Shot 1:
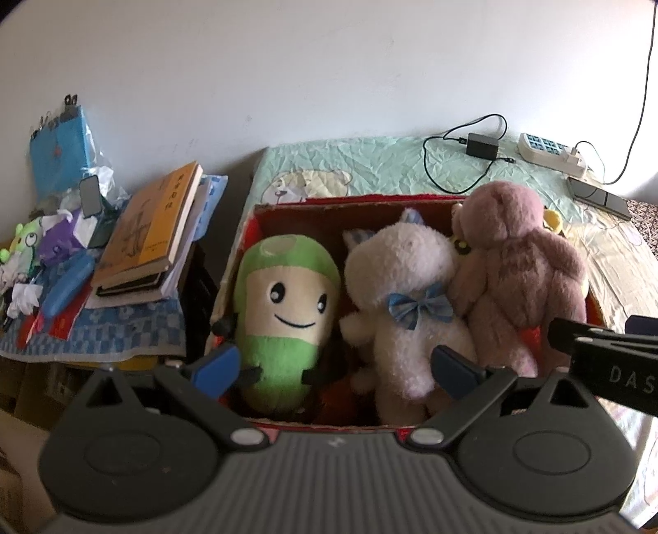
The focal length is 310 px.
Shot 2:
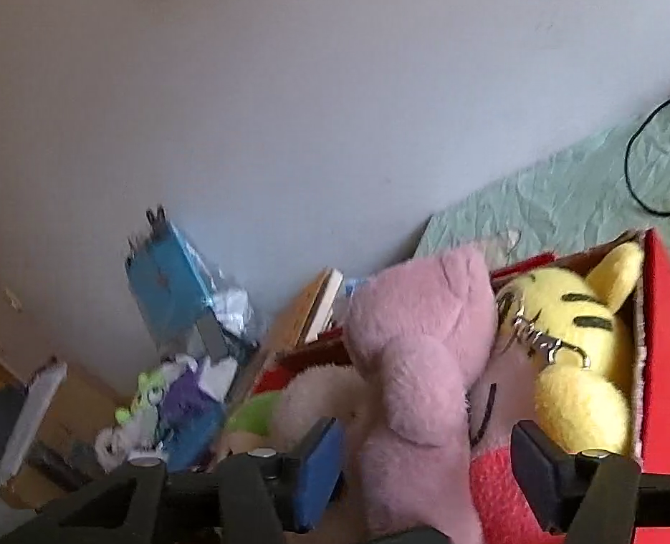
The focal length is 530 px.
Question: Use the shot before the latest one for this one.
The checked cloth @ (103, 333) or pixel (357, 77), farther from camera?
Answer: Of the checked cloth @ (103, 333) and pixel (357, 77), the more remote from the camera is pixel (357, 77).

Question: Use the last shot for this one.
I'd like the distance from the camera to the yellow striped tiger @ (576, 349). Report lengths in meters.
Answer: Relative to the camera, the yellow striped tiger @ (576, 349) sits at a depth of 0.171 m.

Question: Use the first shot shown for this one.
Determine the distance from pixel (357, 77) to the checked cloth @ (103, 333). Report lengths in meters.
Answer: The distance separating pixel (357, 77) and the checked cloth @ (103, 333) is roughly 0.638 m.

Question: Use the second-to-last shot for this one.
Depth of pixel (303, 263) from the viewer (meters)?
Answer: From where the picture was taken, pixel (303, 263) is about 0.203 m away.

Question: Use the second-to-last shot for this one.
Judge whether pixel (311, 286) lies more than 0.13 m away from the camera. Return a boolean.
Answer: True

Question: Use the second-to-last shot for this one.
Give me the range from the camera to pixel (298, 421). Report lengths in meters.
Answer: The range from the camera to pixel (298, 421) is 0.199 m.

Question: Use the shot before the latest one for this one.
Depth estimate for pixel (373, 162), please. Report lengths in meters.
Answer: The distance between the lens and pixel (373, 162) is 0.547 m.

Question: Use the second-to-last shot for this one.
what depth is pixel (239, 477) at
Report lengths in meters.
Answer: Pixel (239, 477) appears at a camera distance of 0.045 m.

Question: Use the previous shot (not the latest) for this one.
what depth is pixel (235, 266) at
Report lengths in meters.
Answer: Pixel (235, 266) appears at a camera distance of 0.225 m.

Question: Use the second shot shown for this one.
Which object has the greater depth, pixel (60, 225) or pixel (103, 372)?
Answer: Checking pixel (60, 225) against pixel (103, 372), the farther from the camera turns out to be pixel (103, 372).

